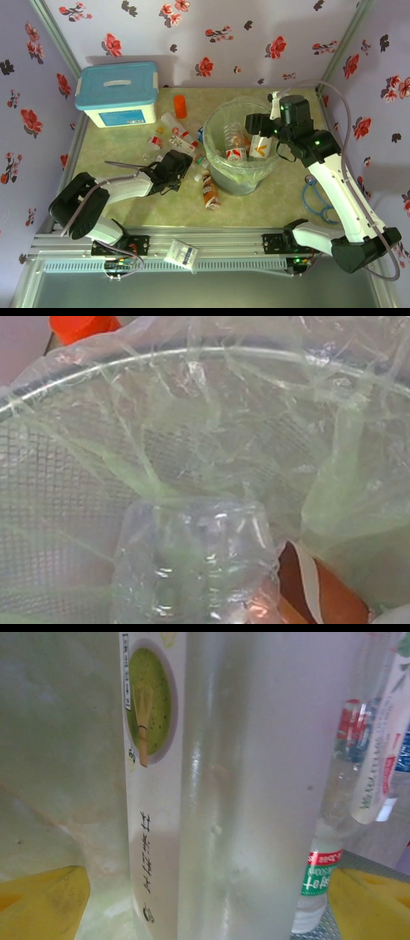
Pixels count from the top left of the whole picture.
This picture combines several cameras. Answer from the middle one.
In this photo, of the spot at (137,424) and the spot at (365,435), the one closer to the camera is the spot at (365,435).
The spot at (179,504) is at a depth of 234 mm.
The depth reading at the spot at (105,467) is 214 mm.
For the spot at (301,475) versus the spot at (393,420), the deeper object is the spot at (301,475).
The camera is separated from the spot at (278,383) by 171 mm.
